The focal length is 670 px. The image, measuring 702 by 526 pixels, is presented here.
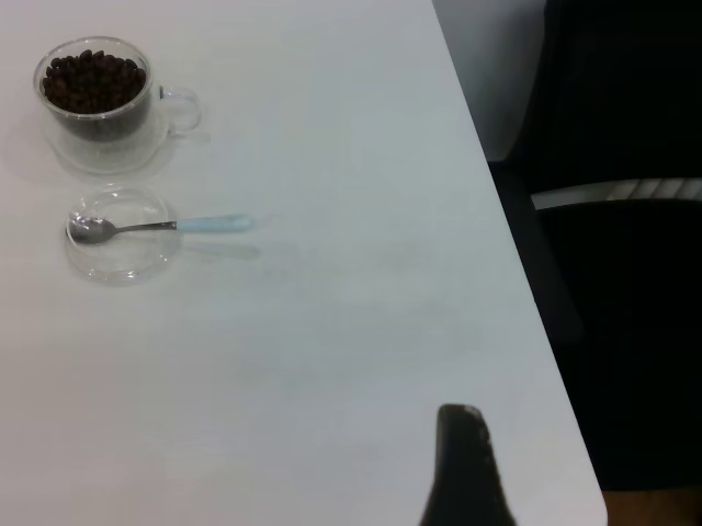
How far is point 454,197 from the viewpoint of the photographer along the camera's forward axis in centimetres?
58.6

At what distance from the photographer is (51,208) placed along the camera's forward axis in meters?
0.54

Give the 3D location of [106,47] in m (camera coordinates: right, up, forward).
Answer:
(-0.187, 0.175, 0.529)

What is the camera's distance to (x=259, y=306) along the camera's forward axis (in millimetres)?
513

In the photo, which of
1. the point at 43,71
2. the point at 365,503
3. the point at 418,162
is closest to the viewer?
the point at 365,503

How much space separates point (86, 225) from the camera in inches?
20.80

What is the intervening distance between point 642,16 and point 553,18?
0.291 feet

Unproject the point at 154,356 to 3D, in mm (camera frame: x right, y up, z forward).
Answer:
(-138, -63, 483)

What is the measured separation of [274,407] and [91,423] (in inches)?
4.84

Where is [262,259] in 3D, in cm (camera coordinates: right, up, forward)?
(-6.6, 0.8, 53.4)

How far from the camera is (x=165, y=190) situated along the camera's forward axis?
558mm

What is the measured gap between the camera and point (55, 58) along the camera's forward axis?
516mm

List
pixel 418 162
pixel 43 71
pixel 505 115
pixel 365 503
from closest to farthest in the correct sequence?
pixel 365 503 < pixel 43 71 < pixel 418 162 < pixel 505 115

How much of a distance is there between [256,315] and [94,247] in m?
0.14

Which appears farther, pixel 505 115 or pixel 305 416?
pixel 505 115

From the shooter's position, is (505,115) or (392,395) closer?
(392,395)

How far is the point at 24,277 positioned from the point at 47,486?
0.521 feet

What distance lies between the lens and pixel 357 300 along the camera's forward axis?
0.52m

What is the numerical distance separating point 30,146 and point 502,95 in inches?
24.05

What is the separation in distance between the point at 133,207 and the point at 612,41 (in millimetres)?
526

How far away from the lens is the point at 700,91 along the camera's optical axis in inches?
30.28

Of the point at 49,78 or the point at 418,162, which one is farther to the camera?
the point at 418,162

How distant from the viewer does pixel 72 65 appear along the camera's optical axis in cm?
51.5
